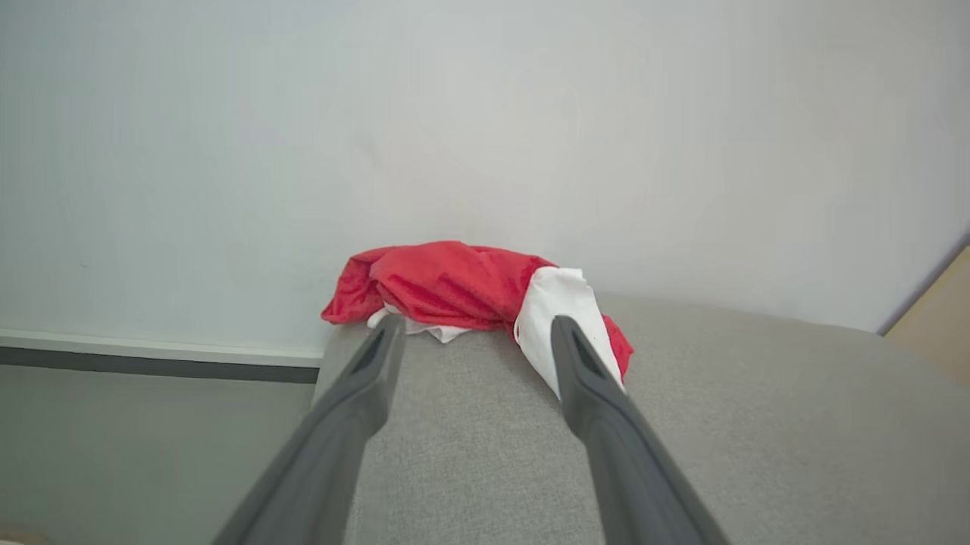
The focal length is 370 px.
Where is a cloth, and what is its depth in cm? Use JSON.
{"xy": [452, 282], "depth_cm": 31.4}
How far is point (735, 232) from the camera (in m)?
0.675
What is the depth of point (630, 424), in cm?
7.0
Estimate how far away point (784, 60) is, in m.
0.509
